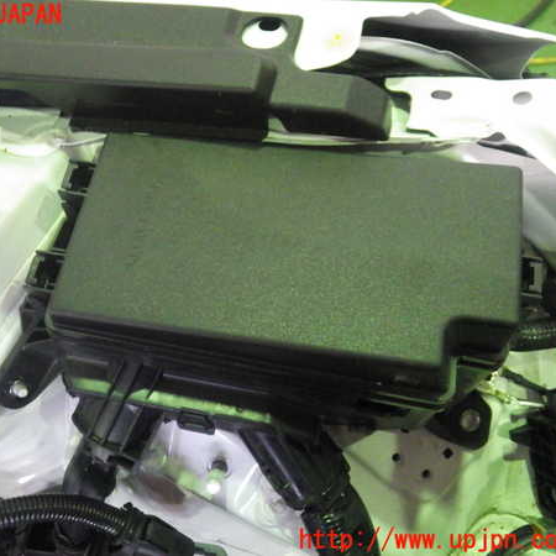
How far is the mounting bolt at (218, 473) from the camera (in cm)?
51.4
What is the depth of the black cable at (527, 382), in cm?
47.4
